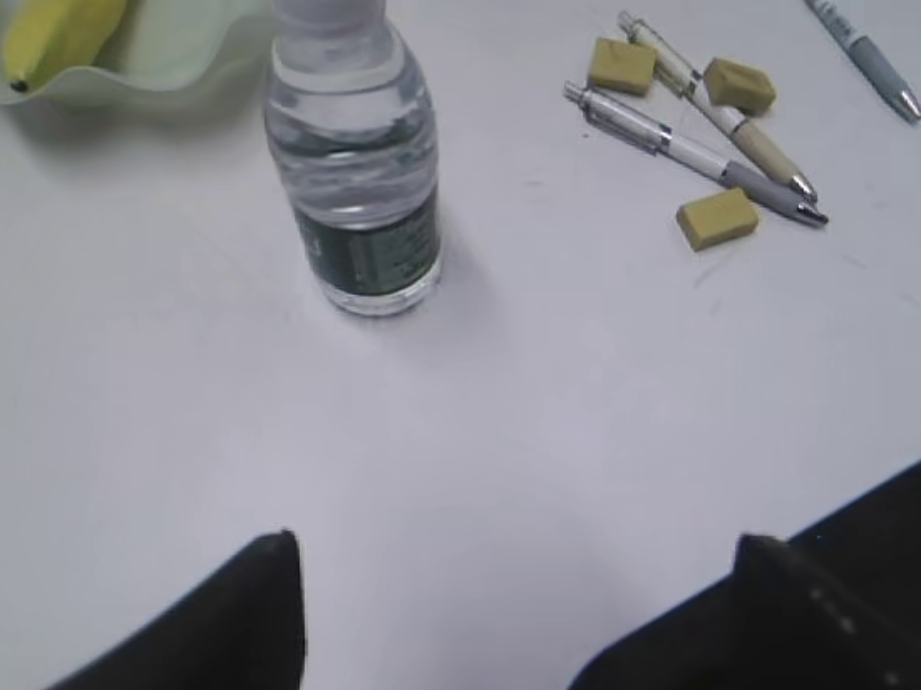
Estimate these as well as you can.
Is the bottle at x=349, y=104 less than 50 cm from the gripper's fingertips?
Yes.
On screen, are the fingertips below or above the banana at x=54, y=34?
Below.
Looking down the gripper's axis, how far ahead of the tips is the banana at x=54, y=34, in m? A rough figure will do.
0.30 m.
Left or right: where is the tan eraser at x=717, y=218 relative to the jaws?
Right.
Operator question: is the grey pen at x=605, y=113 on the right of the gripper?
Yes.
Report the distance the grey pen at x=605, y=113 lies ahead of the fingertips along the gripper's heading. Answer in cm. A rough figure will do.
34 cm.
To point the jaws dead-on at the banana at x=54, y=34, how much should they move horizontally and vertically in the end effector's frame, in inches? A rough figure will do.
8 in left / 3 in up.
